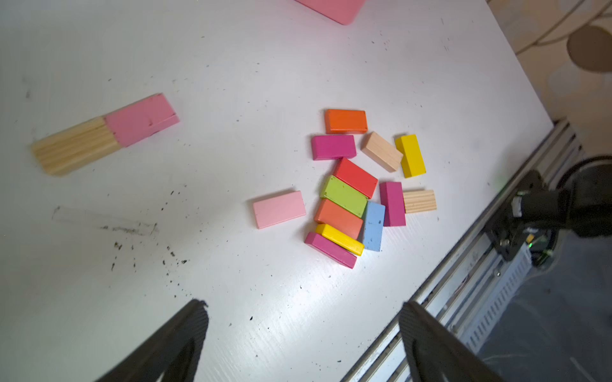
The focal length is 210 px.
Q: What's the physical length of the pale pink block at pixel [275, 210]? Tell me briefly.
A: 5.9 centimetres.
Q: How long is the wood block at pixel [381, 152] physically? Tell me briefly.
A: Roughly 6.4 centimetres at its longest.
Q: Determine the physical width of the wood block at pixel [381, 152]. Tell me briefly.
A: Best guess: 3.3 centimetres.
